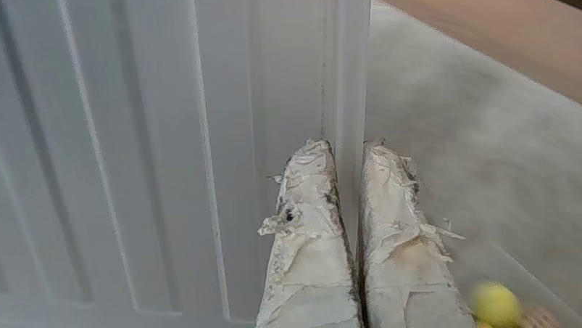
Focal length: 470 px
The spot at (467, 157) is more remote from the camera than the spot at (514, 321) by 18.4 cm.
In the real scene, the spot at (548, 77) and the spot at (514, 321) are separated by 55.2 cm, point to point.
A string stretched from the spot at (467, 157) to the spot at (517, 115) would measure 15.6 cm.
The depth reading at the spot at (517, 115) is 92.7 cm.
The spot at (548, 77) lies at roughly 98.4 cm from the camera.
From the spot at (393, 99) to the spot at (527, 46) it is 34.6 cm.
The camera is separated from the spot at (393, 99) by 98.4 cm.
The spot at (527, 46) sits 104.6 cm from the camera.
